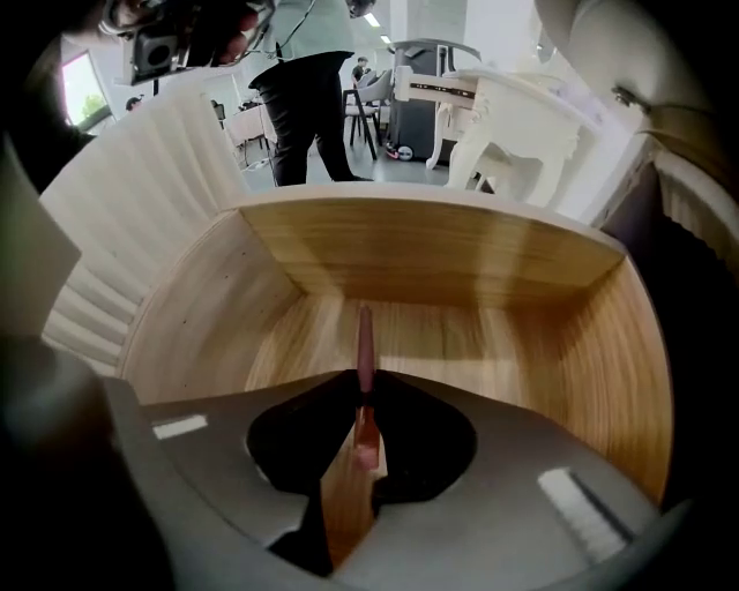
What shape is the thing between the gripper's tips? Long and thin
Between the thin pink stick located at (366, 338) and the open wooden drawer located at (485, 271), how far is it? 3.7 inches
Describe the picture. A gripper holds a slim pinkish object over an open wooden drawer, with white furniture, chairs and a person in dark trousers in the room beyond.
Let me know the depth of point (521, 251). 3.2 inches
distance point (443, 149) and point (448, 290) 68.7 inches
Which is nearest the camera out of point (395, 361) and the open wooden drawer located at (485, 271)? The open wooden drawer located at (485, 271)
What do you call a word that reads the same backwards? A palindrome
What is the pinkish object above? The pinkish object is above the bottom of a wooden drawer.
